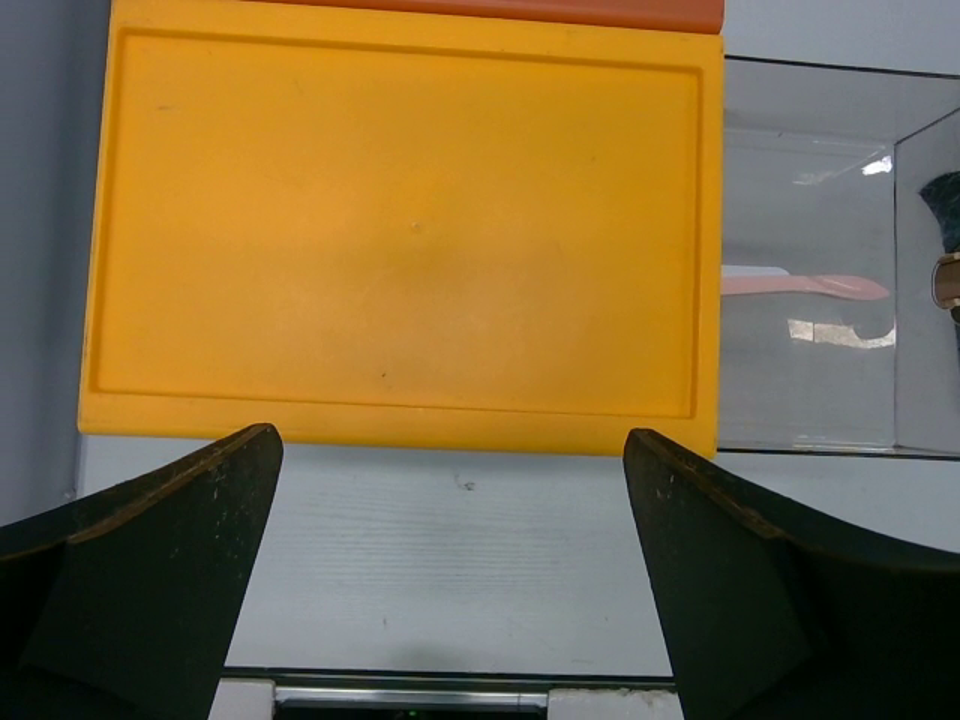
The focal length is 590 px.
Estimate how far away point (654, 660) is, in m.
0.44
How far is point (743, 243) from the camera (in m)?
0.46
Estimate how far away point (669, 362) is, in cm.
21.6
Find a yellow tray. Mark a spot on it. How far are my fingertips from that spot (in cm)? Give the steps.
Where the fingertips would meet: pixel (452, 436), depth ≈ 14.9 cm
Yellow tray: pixel (384, 228), depth ≈ 21.6 cm
Forward = object depth − fingertip depth = 21.6 − 14.9 = 6.7 cm
Right of the fingertips ≈ -2.7 cm
Down from the fingertips ≈ -6.9 cm
Total distance = √(forward² + right² + down²) = √(6.7² + (-2.7)² + (-6.9)²) = 10.0 cm
